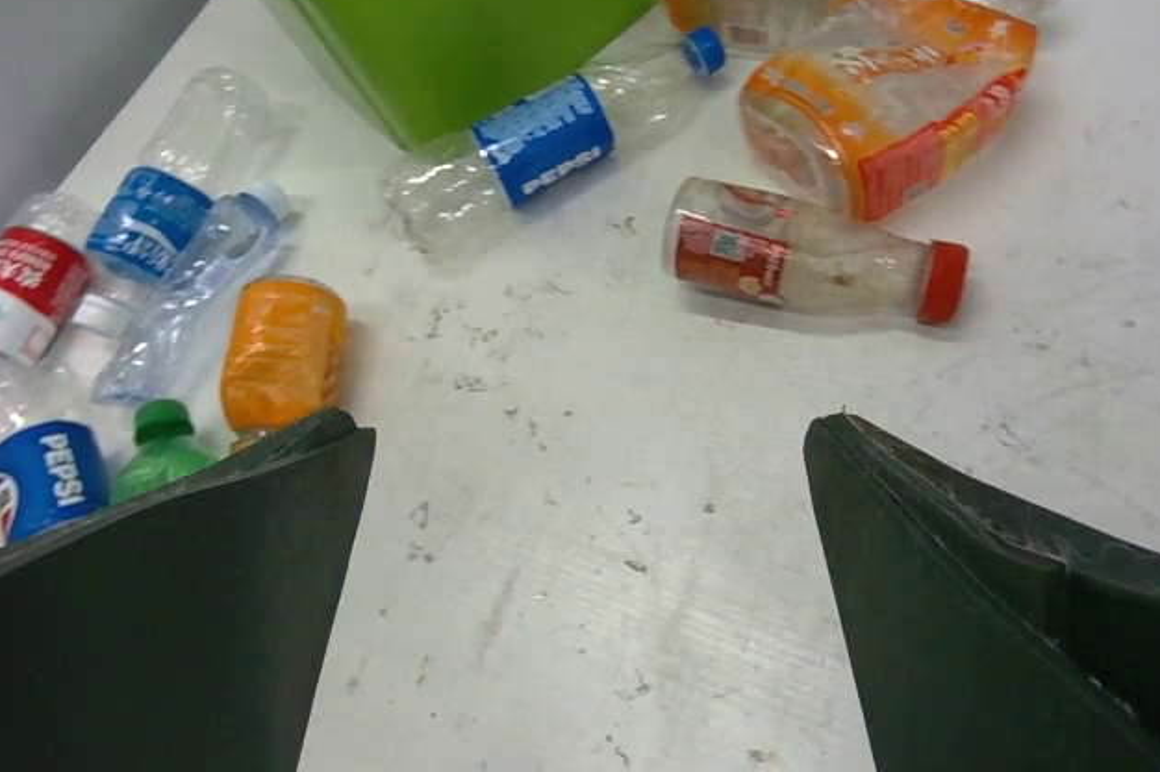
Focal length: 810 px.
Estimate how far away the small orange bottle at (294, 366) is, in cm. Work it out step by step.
Actual size ≈ 6.1 cm
Edge pixels: (227, 360), (341, 371)
Size in pixels = √((341 − 227)² + (371 − 360)²) = 115 px
Depth = focal length × actual size ÷ size in pixels = 810 × 6.1 ÷ 115 = 43.0 cm
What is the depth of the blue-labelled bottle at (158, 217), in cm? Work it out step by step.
Actual size ≈ 20.9 cm
Edge pixels: (90, 321), (250, 80)
Size in pixels = √((250 − 90)² + (321 − 80)²) = 289 px
Depth = focal length × actual size ÷ size in pixels = 810 × 20.9 ÷ 289 = 58.6 cm
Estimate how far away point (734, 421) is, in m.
0.410
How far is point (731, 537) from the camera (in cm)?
38.0
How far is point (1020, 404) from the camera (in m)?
0.377
